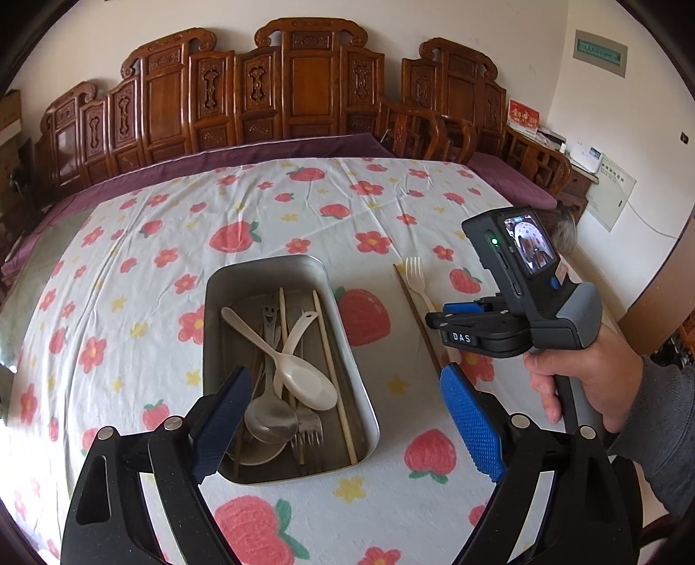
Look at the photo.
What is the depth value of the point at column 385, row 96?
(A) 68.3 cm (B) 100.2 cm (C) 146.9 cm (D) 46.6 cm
(B) 100.2 cm
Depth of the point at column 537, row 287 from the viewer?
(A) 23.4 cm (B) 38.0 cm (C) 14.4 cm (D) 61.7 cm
(C) 14.4 cm
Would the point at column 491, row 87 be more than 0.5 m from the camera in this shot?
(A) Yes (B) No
(A) Yes
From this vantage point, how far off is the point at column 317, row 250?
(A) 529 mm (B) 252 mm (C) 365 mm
(C) 365 mm
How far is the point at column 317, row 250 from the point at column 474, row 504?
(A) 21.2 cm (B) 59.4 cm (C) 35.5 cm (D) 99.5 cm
(C) 35.5 cm
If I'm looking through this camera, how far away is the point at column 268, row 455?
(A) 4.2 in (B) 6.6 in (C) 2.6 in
(B) 6.6 in
